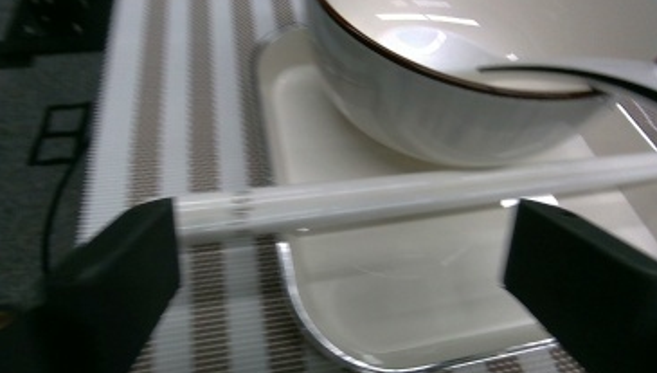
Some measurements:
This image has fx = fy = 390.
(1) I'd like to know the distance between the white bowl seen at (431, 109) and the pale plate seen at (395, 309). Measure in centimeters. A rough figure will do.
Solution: About 7 cm apart.
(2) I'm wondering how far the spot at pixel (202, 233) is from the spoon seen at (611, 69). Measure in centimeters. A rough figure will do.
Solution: I'd say 11 cm.
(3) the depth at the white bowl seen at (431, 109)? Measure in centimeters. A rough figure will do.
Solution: The depth is 11 cm.
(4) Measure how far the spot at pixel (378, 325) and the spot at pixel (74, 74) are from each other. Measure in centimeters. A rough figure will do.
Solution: Just about 133 cm.
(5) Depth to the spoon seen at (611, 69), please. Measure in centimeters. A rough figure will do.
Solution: I'd estimate 10 cm.
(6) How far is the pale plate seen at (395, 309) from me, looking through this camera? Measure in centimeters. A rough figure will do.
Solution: Estimated at 13 cm.
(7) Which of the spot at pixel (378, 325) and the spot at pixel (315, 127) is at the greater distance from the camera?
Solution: The more distant is the spot at pixel (315, 127).
